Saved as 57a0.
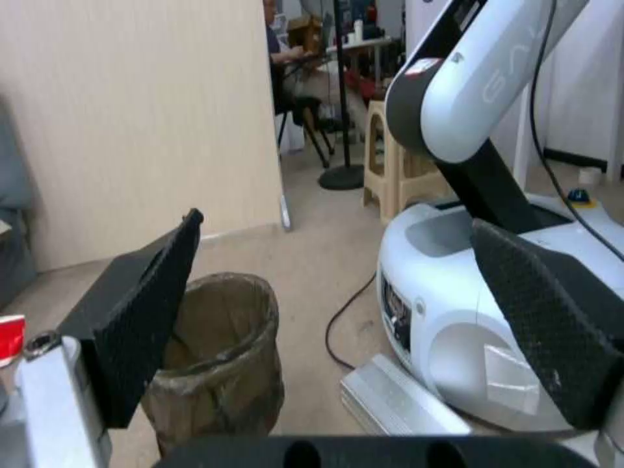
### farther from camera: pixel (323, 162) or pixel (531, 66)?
pixel (323, 162)

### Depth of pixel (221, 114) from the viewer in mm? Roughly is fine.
1461

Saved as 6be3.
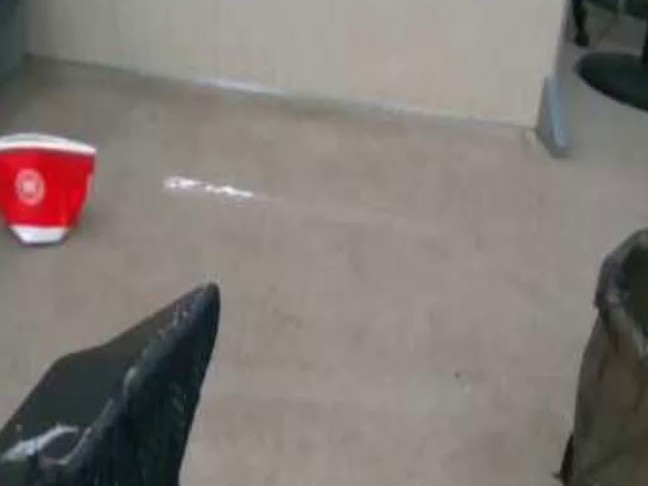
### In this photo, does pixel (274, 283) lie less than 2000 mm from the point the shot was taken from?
Yes

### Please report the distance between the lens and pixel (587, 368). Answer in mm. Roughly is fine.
533

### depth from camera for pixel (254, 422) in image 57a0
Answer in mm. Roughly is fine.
472

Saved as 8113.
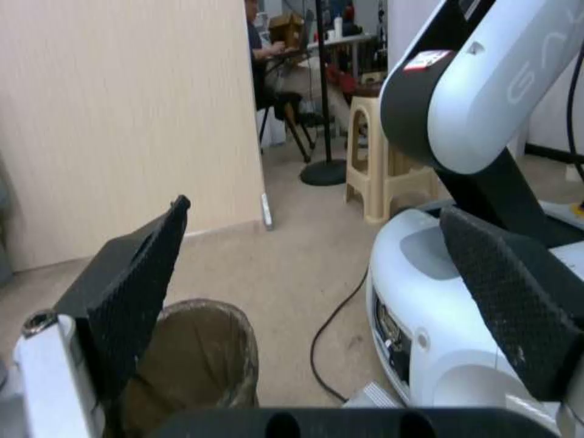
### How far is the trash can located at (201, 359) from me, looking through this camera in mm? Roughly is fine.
528

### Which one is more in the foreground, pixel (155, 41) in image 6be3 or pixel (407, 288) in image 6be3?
pixel (407, 288) in image 6be3

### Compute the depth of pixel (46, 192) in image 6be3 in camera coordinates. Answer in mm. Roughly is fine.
919

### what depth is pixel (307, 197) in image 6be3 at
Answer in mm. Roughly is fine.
1124

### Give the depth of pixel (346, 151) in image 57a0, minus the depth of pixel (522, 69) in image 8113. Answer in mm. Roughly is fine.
1657

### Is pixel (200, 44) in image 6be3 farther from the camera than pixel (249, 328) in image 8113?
Yes

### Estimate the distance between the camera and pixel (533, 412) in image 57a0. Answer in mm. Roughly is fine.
528

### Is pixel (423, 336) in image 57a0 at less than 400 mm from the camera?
No

